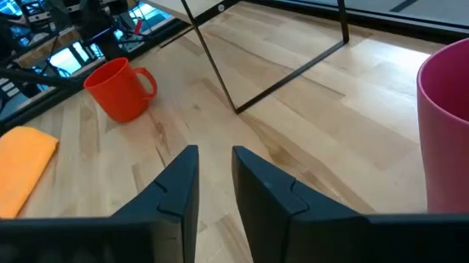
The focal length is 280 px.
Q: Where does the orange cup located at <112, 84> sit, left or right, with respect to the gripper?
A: left
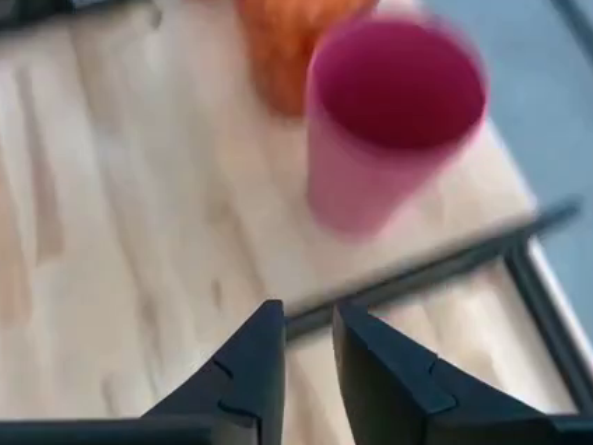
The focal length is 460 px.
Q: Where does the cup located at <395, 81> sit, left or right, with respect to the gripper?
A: right
